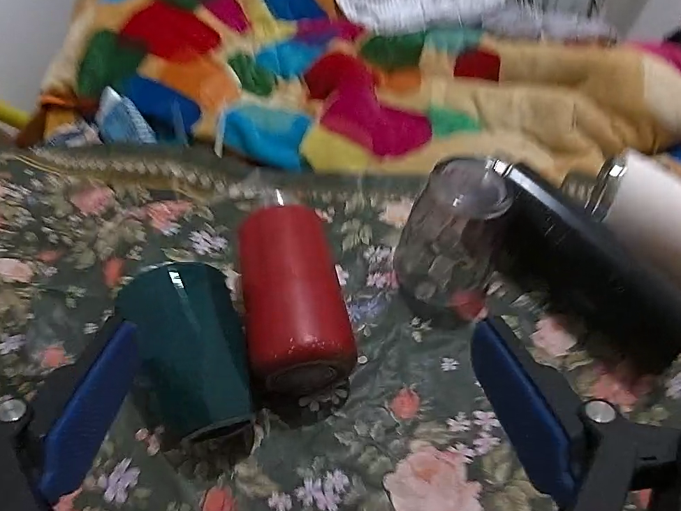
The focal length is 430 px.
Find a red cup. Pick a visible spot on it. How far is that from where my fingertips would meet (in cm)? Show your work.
Where the fingertips would meet: pixel (305, 316), depth ≈ 13.1 cm
Red cup: pixel (295, 295), depth ≈ 23.0 cm
Forward = object depth - fingertip depth = 23.0 - 13.1 = 9.9 cm
Right of the fingertips ≈ -0.5 cm
Down from the fingertips ≈ 1.5 cm
Straight-line distance = sqrt(forward^2 + right^2 + down^2) = sqrt(9.9^2 + (-0.5)^2 + 1.5^2) = 10.0 cm
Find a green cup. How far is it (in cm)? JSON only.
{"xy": [194, 354], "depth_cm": 19.9}
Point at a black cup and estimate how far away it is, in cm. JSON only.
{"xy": [591, 270], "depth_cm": 24.0}
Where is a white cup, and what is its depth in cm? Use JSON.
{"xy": [668, 214], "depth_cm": 24.0}
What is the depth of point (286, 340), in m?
0.21
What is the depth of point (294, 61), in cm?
73.5
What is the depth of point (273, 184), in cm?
50.7
